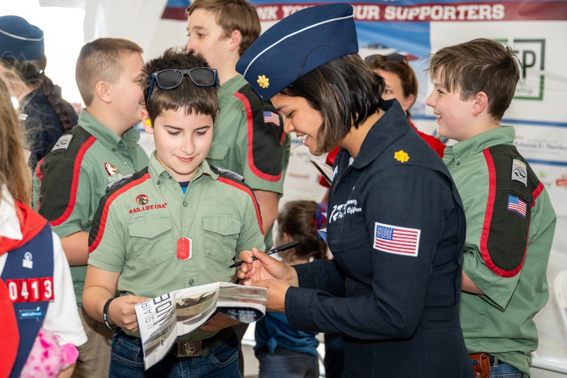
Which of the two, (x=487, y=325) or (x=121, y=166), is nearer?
(x=487, y=325)

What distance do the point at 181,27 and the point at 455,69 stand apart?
10.4ft

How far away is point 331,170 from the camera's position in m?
2.59

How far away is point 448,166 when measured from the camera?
224 centimetres

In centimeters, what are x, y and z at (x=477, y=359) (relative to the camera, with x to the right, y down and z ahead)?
(70, 61, 200)

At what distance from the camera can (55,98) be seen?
3074mm

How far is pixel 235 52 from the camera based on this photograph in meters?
2.97

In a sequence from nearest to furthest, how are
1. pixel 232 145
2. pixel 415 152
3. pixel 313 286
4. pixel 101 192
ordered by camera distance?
pixel 415 152, pixel 313 286, pixel 101 192, pixel 232 145

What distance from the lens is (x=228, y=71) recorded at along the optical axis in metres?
2.99

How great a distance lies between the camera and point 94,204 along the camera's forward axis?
234 centimetres

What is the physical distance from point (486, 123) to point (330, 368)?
1.56 meters

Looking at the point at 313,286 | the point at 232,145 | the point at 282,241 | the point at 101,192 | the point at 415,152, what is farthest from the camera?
the point at 282,241

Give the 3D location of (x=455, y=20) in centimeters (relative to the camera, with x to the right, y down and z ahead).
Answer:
(125, -123, 406)

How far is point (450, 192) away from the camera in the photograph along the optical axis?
147 centimetres

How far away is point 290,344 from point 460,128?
149 centimetres

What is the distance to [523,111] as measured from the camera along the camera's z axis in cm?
396

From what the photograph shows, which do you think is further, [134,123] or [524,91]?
[524,91]

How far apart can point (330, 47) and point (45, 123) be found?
2.01m

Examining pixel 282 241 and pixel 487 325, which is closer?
pixel 487 325

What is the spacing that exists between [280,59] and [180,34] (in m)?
3.44

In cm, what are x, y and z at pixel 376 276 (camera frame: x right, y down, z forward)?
(24, 23, 143)

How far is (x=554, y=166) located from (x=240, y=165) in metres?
2.37

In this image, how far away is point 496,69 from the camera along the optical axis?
2.11 metres
